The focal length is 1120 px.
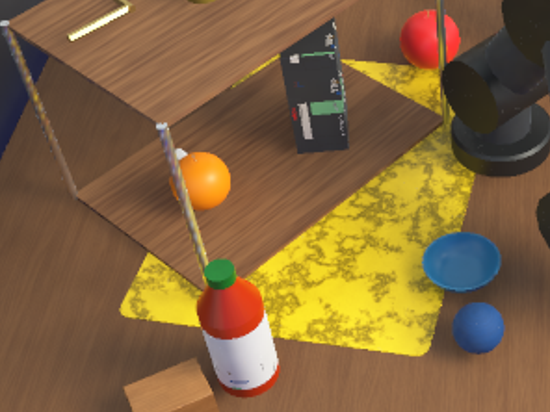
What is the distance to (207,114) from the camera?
1.56m

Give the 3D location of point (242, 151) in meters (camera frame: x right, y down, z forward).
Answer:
(-0.041, -0.071, 1.492)

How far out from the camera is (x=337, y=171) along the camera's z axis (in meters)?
1.44

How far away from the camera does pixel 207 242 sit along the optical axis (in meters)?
1.38

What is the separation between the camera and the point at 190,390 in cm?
118.4

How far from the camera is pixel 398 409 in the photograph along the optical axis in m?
1.17

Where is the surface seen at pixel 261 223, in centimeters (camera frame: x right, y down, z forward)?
(-1.6, 2.2, 139.1)

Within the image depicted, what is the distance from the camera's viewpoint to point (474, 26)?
1.62 meters

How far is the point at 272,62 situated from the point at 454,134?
0.33m

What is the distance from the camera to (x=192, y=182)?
1376mm

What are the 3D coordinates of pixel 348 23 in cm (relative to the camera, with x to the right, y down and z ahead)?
(10.9, -27.0, 167.3)

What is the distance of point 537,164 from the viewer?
1389 mm

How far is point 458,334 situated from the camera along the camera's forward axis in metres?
1.18
